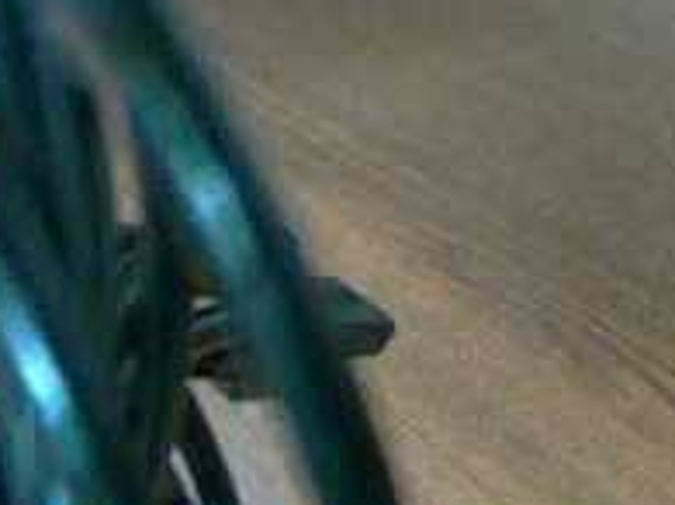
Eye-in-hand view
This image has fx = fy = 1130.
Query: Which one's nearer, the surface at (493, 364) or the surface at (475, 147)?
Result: surface at (493, 364)
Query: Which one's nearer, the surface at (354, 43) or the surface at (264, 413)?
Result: surface at (264, 413)
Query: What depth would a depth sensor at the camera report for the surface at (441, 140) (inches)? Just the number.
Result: 21.3
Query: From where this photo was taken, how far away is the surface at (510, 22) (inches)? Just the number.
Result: 22.7
